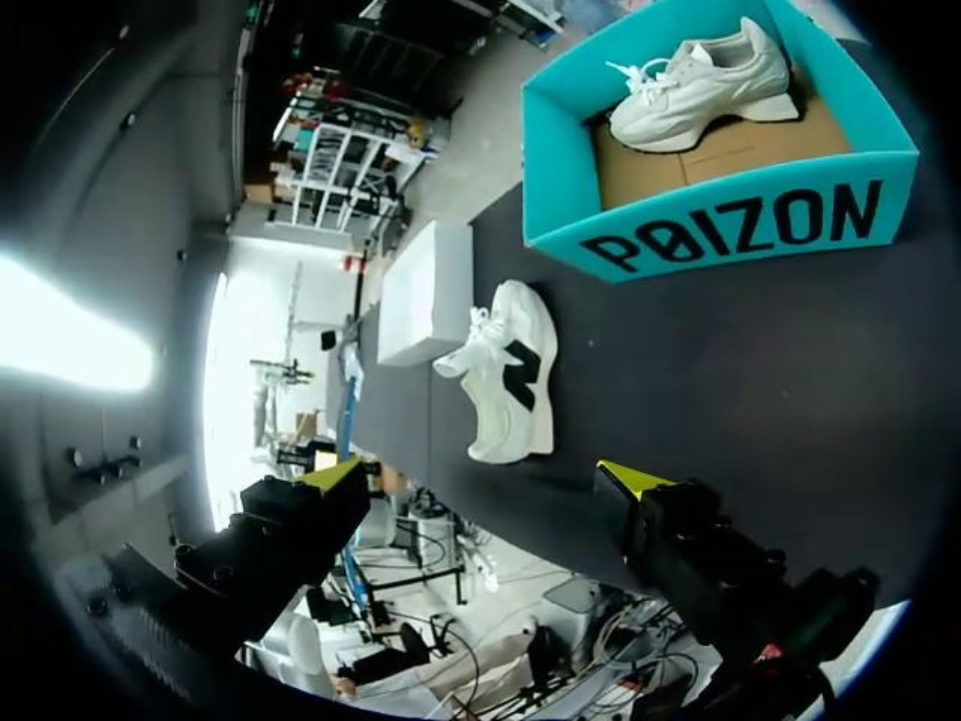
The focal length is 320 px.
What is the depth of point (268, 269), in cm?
398.5
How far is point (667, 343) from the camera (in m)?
0.330
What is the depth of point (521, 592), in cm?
147.1
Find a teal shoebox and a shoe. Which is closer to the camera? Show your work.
Teal shoebox: pixel (676, 209), depth ≈ 19.6 cm
Shoe: pixel (505, 359), depth ≈ 45.6 cm
Comparison: 19.6 < 45.6
Closer: teal shoebox
